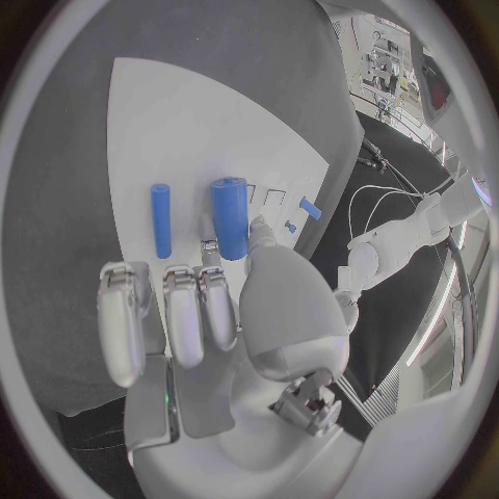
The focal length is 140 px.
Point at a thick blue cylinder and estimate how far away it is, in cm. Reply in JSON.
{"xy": [160, 192], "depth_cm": 8.3}
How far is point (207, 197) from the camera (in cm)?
12.7
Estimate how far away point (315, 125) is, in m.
0.182
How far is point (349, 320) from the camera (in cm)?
24.7
